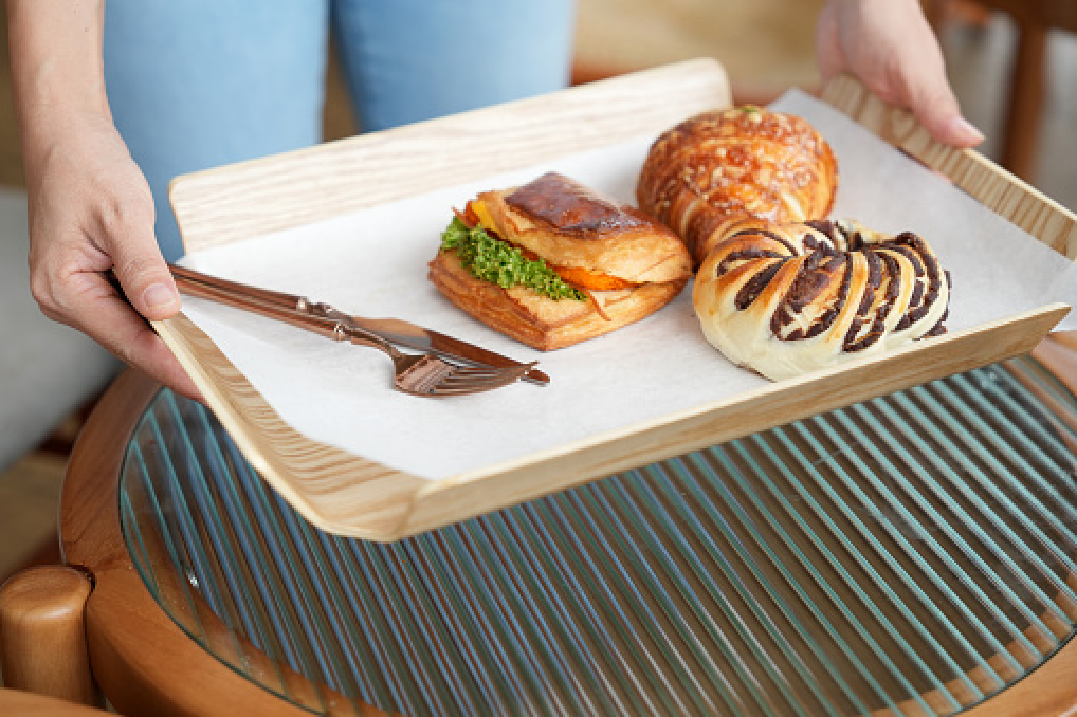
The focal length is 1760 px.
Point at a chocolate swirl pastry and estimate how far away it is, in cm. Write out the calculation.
Location: (815, 295)
Edge pixels: (692, 299), (948, 288)
Size in the image = √((948 - 692)² + (299 - 288)²) = 256 px
True size ≈ 10.8 cm
Distance = focal length × true size / size in the image = 1760 × 10.8 / 256 = 74.2 cm
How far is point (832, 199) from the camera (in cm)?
86.0
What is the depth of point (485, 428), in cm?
70.6
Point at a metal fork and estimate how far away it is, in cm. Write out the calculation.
Location: (403, 362)
Edge pixels: (174, 278), (508, 383)
Size in the image = √((508 - 174)² + (383 - 278)²) = 350 px
True size ≈ 14.5 cm
Distance = focal length × true size / size in the image = 1760 × 14.5 / 350 = 72.9 cm
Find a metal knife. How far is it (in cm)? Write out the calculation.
Location: (369, 324)
Edge pixels: (170, 265), (546, 375)
Size in the image = √((546 - 170)² + (375 - 265)²) = 392 px
True size ≈ 16.8 cm
Distance = focal length × true size / size in the image = 1760 × 16.8 / 392 = 75.4 cm
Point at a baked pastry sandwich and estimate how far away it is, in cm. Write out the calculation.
Location: (557, 263)
Edge pixels: (434, 259), (690, 269)
Size in the image = √((690 - 434)² + (269 - 259)²) = 256 px
True size ≈ 11.5 cm
Distance = focal length × true size / size in the image = 1760 × 11.5 / 256 = 79.1 cm
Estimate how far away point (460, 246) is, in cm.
81.1
